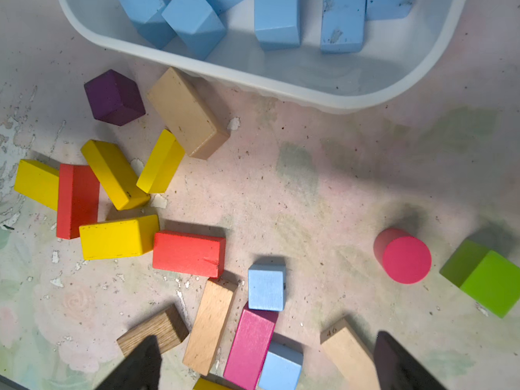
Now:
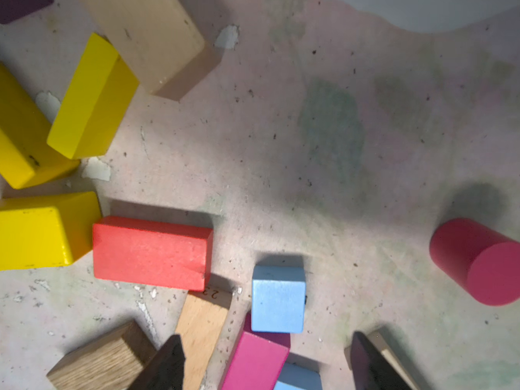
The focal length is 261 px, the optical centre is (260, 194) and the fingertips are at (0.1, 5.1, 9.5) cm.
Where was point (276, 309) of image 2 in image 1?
[264, 292]
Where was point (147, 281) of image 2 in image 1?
[183, 270]
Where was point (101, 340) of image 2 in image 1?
[152, 317]
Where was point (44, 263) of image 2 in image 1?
[127, 254]
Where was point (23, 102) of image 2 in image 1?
[125, 164]
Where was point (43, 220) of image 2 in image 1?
[130, 227]
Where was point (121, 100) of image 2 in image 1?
[175, 161]
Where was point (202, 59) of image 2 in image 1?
[216, 137]
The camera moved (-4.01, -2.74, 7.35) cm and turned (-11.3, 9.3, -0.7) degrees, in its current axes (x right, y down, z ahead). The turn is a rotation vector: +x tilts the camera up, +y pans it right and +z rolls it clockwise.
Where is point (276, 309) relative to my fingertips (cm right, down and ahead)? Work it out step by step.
Same point in image 1: (264, 292)
Lens distortion: small
Without the rotation = (264, 292) rotated by (11.3, -9.3, 0.7) degrees = (221, 237)
Parallax in y = 237 - 309 = -72 px
Pixels from centre = 237 - 194 = 43 px
Depth = (focal length * move down - pixels from centre * move ahead) / parallax = (261 * (-2.74) - 43 * 7.35) / (-72) = (-715.14 - 316.05) / (-72) = -1031.19 / (-72) = 14.3 cm
Right of the camera: about 0.9 cm
Down from the camera: about 5.8 cm
From the fingertips = (right, down, depth) - fingertips = (0.9, 5.8, 14.3) - (0.1, 5.1, 9.5) = (0.8, 0.7, 4.8) cm
Between the fingers? no
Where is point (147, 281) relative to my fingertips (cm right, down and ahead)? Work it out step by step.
Same point in image 1: (183, 270)
Lens distortion: small
Without the rotation = (183, 270) rotated by (11.3, -9.3, 0.7) degrees = (137, 218)
Parallax in y = 218 - 281 = -63 px
Pixels from centre = 218 - 194 = 24 px
Depth = (focal length * move down - pixels from centre * move ahead) / parallax = (261 * (-2.74) - 24 * 7.35) / (-63) = (-715.14 - 176.4) / (-63) = -891.54 / (-63) = 14.2 cm
Right of the camera: about -6.1 cm
Down from the camera: about 4.4 cm
From the fingertips = (right, down, depth) - fingertips = (-6.1, 4.4, 14.2) - (0.1, 5.1, 9.5) = (-6.2, -0.7, 4.7) cm
Between the fingers? no
